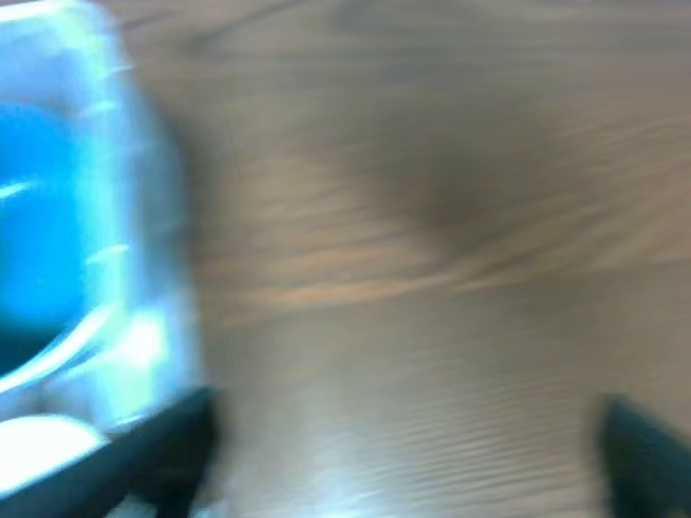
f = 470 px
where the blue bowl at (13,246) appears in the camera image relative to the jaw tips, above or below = Above.
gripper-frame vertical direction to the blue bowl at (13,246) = Down.
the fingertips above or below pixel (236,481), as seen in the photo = Above.
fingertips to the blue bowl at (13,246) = 39.5cm.
